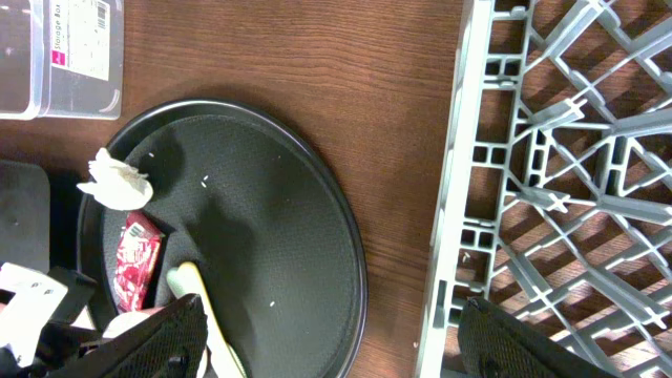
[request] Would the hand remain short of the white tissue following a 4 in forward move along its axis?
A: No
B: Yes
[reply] B: Yes
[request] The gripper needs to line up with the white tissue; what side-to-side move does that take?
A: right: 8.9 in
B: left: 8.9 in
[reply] B: left: 8.9 in
